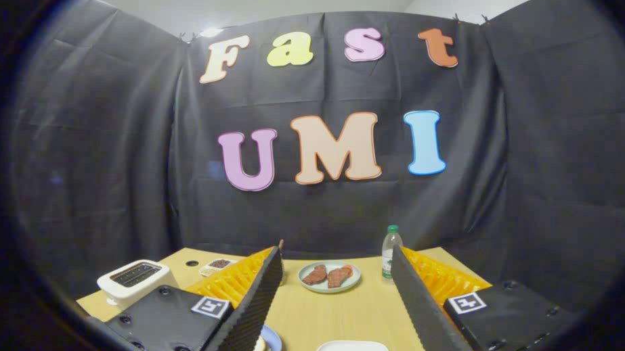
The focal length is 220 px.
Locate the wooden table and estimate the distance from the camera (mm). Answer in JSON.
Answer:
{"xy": [340, 319], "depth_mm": 425}

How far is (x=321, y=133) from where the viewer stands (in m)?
0.871

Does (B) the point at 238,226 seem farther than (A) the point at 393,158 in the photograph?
Yes

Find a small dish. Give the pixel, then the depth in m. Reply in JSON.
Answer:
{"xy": [217, 264], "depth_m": 0.696}

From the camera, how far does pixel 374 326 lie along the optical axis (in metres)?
0.379

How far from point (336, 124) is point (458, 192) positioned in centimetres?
59.2

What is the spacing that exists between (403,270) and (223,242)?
1.051 m

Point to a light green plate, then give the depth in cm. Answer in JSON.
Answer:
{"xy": [328, 276], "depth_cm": 63.1}

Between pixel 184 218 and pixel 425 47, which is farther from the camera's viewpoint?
pixel 184 218

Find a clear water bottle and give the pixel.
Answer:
(387, 251)

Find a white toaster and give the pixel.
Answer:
[134,279]

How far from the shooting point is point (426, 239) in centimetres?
79.9

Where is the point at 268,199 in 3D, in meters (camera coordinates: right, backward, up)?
(-0.189, -0.930, -0.116)

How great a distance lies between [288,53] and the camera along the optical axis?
890mm

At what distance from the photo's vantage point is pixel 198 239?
1.005 meters

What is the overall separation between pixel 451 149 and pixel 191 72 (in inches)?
54.94

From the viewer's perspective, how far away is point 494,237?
2.386 ft

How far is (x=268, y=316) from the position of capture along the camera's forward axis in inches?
17.29

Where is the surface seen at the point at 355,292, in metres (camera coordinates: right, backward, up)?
(0.113, -0.553, -0.394)

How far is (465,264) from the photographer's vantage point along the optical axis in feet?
2.519

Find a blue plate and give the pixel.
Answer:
[270, 346]

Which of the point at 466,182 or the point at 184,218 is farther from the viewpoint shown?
the point at 184,218

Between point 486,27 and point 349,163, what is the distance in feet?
3.796
